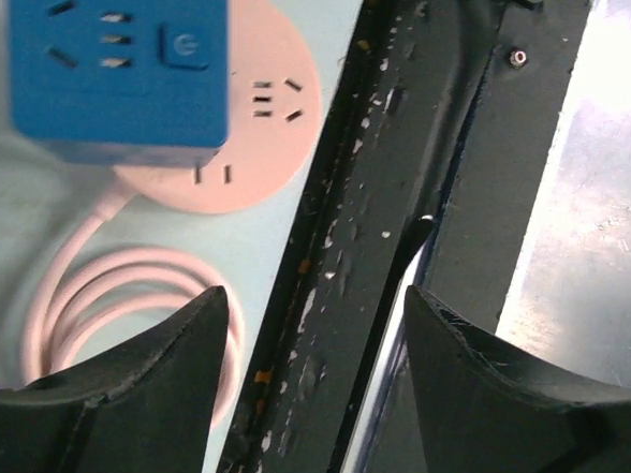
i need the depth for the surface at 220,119 Close to 142 millimetres.
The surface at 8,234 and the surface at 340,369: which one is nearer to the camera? The nearer one is the surface at 8,234.
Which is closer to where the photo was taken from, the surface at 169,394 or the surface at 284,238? The surface at 169,394 sits closer.
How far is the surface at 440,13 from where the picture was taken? 256 millimetres, roughly.
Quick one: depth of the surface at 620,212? Maybe 299 millimetres.
